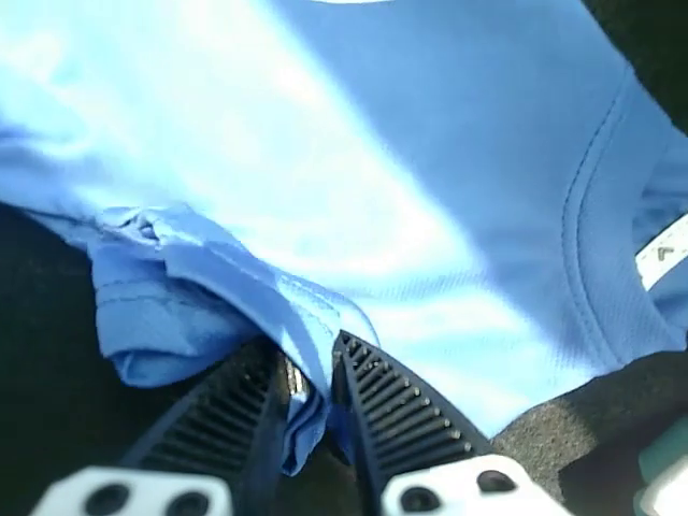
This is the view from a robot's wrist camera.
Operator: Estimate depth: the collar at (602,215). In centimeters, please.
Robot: 15.6
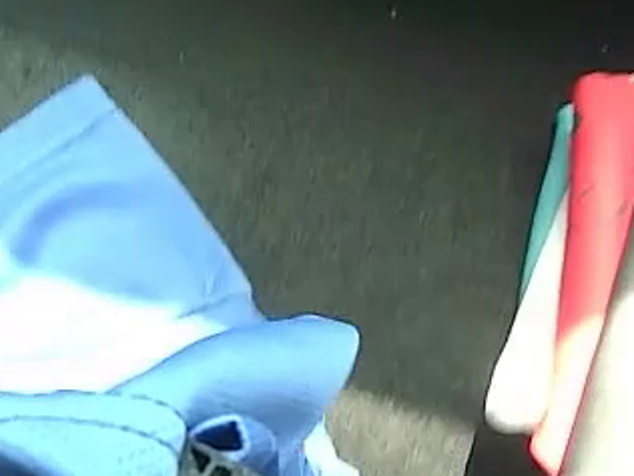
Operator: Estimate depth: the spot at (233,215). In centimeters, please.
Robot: 36.3
